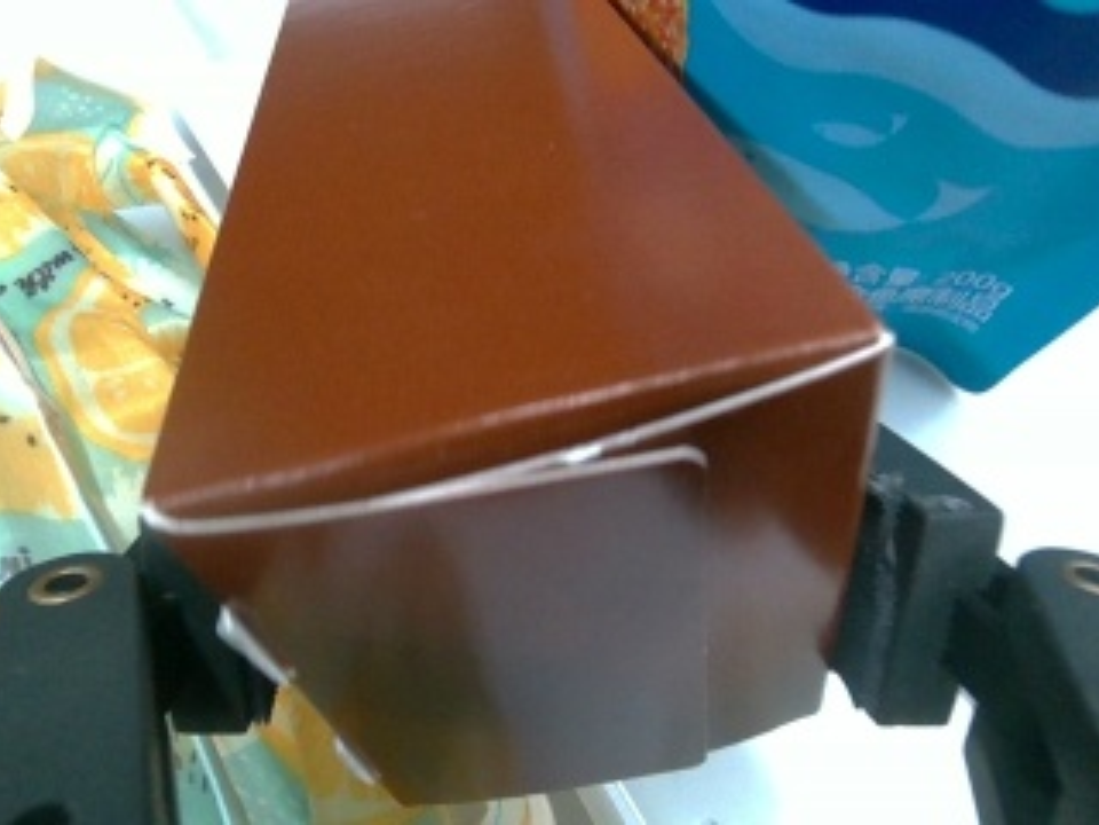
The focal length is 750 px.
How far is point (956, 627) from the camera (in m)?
0.073
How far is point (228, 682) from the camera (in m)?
0.075
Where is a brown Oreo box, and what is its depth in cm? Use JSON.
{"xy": [513, 455], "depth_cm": 5.5}
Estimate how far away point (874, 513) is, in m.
0.074
